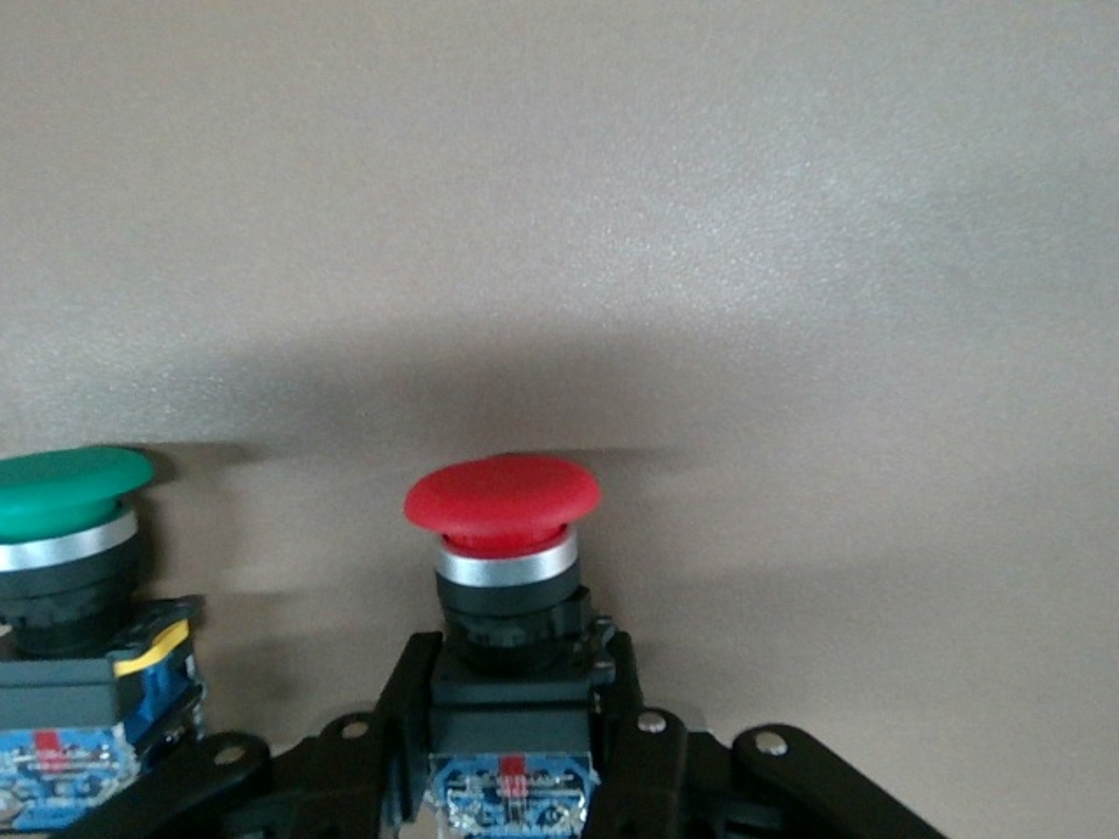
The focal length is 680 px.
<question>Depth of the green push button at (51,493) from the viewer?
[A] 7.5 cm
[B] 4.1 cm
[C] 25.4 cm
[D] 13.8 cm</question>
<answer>[D] 13.8 cm</answer>
